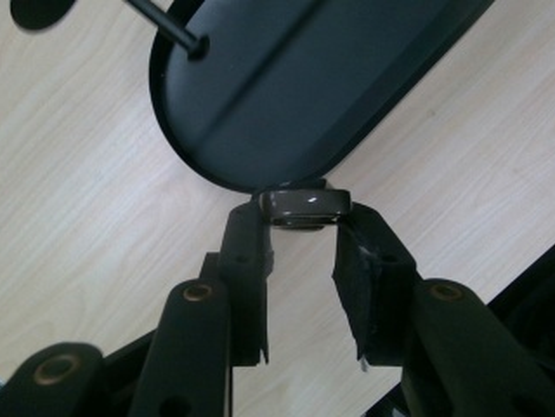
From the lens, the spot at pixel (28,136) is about 0.273 metres away.
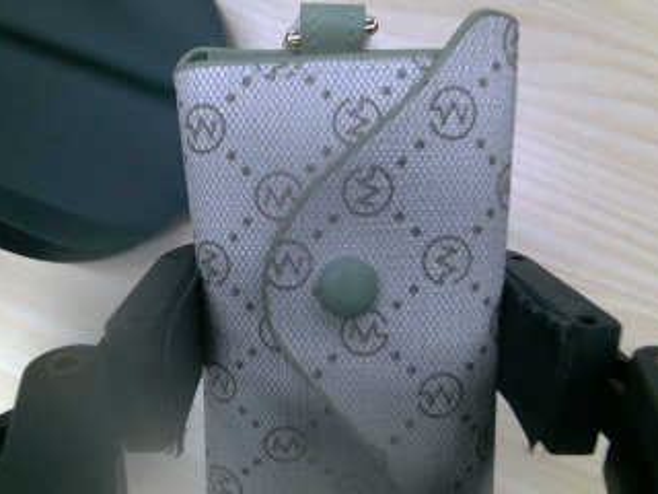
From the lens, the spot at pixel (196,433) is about 0.230 metres away.
